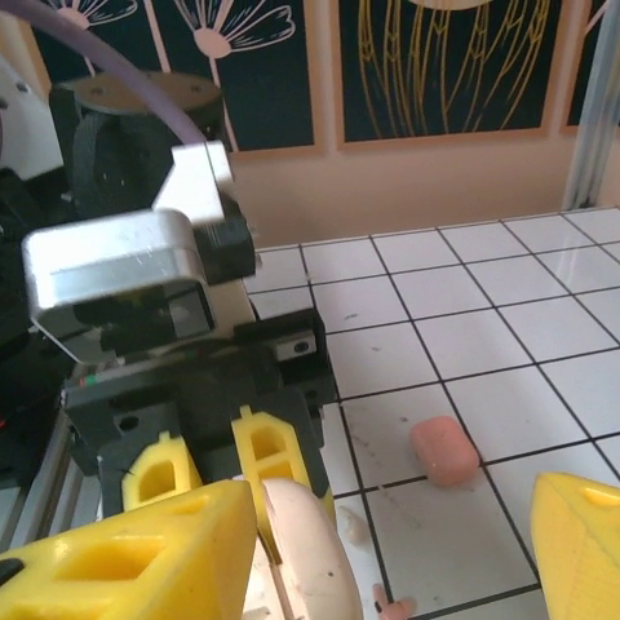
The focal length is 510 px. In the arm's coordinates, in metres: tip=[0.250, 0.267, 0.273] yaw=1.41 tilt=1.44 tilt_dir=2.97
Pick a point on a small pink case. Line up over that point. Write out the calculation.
Small pink case: at (447, 455)
Going straight down, the gripper lands: below the image
Error right in the image ~ 0.058 m
Error up in the image ~ 0.211 m
Image right, in the arm's axes = (cos(yaw), sin(yaw)) = (cos(1.41), sin(1.41)) = (0.160, 0.987)
Image up, in the arm's axes = (-sin(yaw), cos(yaw)) = (-0.987, 0.160)
Move = error right * image right + error up * image up = 0.058 * (0.160, 0.987) + 0.211 * (-0.987, 0.160) = (-0.199, 0.091) m
Target = tip + move = (0.250, 0.267) + (-0.199, 0.091) = (0.051, 0.358) m
Length of the move = sqrt((-0.199)**2 + 0.091**2) = 0.219 m
Already lined up (within 0.02 m)? 0.219 >= 0.02, so no
